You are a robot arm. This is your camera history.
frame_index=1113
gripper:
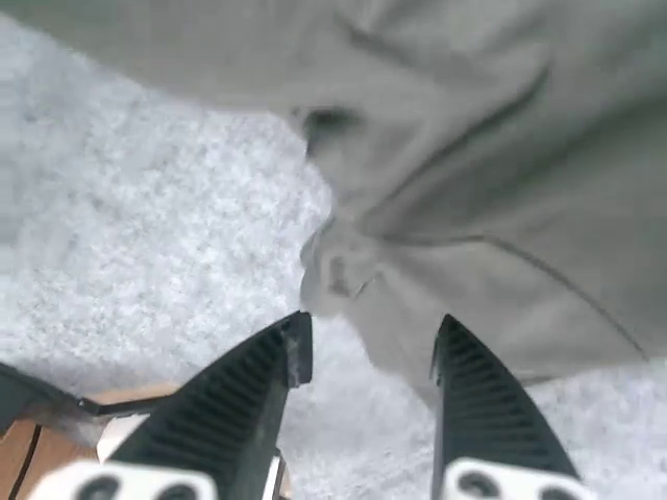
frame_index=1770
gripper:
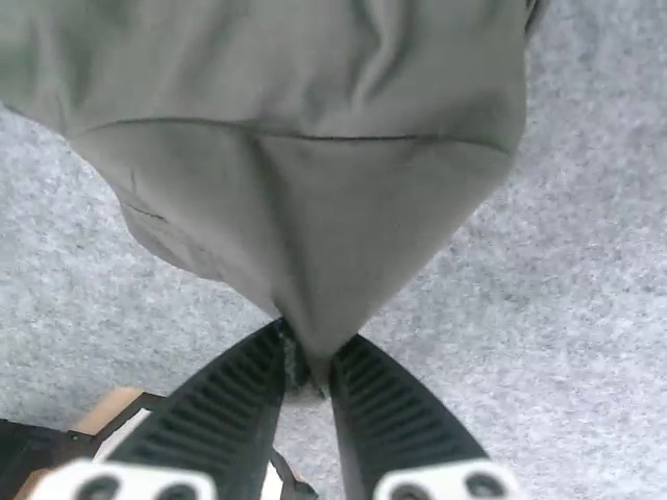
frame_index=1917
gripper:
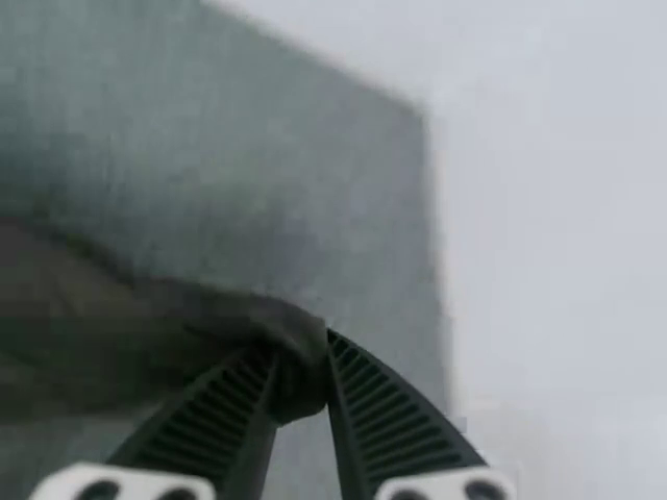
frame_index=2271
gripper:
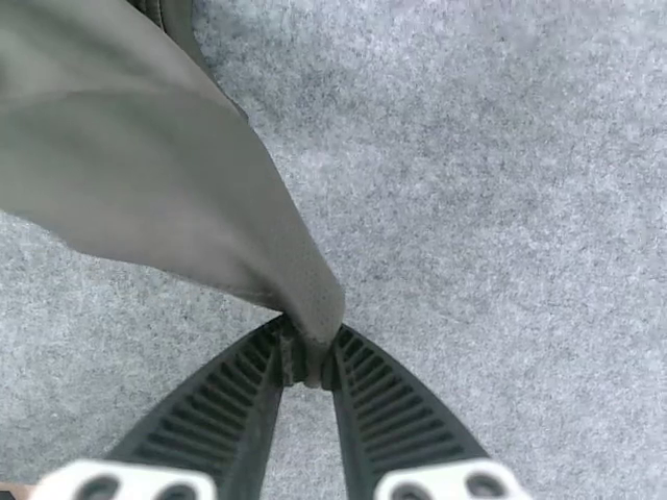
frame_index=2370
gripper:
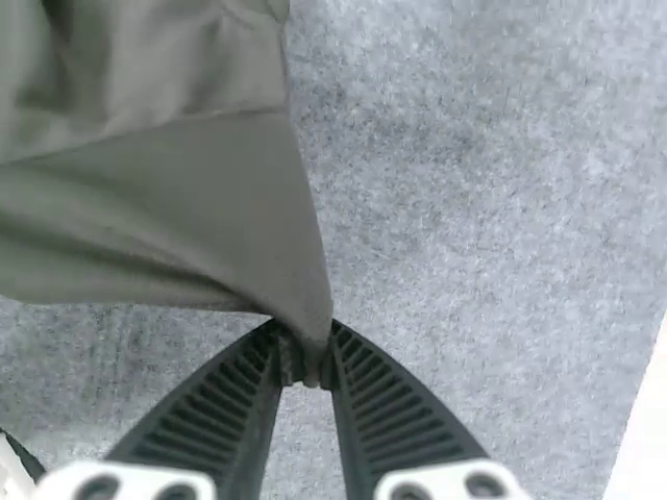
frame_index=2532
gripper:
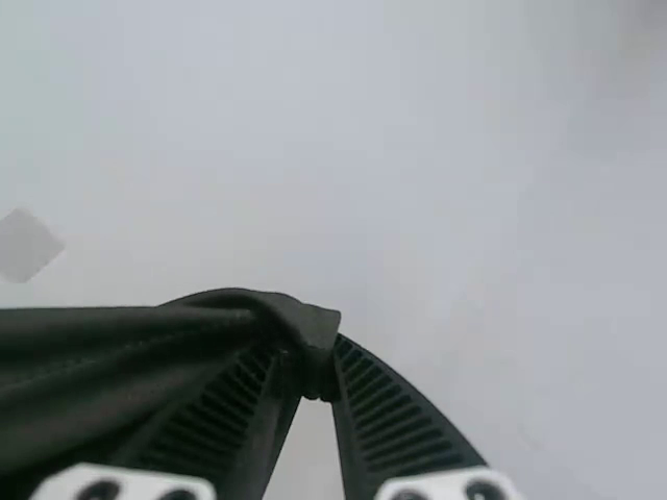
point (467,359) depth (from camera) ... 22.2 in
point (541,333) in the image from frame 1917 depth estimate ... 17.8 in
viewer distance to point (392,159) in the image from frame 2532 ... 22.6 in
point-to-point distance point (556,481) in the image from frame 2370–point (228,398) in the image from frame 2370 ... 15.1 in
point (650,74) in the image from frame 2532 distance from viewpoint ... 22.3 in
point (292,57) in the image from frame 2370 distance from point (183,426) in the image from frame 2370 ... 8.6 in
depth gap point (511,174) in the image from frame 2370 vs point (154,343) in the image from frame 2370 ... 1.8 in
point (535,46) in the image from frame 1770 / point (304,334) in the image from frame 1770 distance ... 4.6 in
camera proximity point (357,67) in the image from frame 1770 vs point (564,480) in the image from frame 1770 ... point (357,67) in the image from frame 1770
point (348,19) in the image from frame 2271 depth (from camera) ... 10.0 in
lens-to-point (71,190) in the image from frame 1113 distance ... 7.1 in
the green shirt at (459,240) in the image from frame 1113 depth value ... 6.9 in
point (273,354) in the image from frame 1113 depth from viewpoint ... 4.5 in
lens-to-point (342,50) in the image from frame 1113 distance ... 5.5 in
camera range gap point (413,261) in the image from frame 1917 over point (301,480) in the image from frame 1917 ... 5.8 in
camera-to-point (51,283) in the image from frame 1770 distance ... 8.7 in
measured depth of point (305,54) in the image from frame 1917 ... 19.7 in
